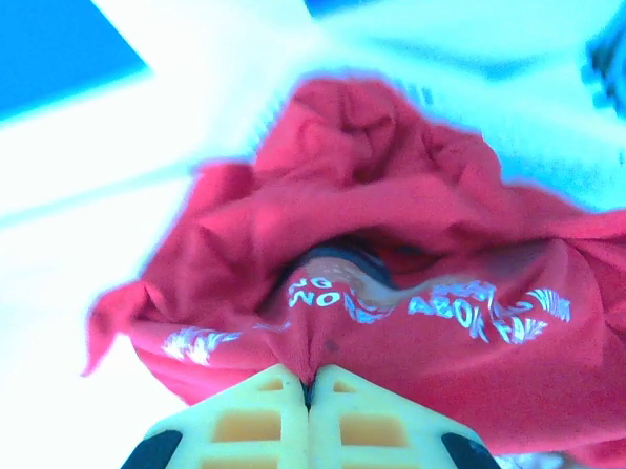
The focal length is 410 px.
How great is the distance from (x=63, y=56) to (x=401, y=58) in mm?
246

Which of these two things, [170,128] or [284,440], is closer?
[284,440]

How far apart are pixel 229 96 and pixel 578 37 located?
1.030 ft

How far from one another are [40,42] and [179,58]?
8.7cm

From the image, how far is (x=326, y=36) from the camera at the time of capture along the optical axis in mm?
307

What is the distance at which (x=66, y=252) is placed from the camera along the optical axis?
1.384 ft

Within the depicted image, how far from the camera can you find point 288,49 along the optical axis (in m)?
0.311

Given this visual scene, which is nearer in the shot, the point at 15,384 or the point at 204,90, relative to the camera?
the point at 204,90

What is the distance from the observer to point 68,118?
1.080 ft

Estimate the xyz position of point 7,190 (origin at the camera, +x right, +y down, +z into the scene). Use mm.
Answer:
(-306, -44, 404)

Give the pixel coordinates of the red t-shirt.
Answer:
(391, 239)

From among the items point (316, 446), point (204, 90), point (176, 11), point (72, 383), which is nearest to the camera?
point (316, 446)

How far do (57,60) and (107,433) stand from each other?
0.311 meters

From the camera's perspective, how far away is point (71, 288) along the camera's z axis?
1.343 ft

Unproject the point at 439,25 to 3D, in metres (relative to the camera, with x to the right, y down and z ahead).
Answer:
(0.099, -0.163, 0.324)

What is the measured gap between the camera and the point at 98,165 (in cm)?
39.8

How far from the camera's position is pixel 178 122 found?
36.5 centimetres

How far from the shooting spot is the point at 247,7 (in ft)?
0.893
